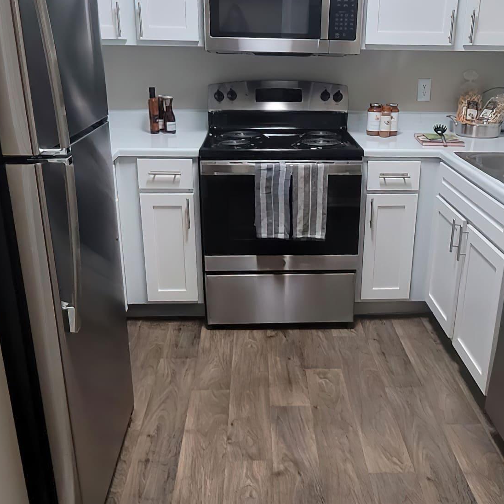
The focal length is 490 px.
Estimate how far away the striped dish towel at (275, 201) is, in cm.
217.4
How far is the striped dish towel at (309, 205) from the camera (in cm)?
219.1
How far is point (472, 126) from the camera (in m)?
2.52
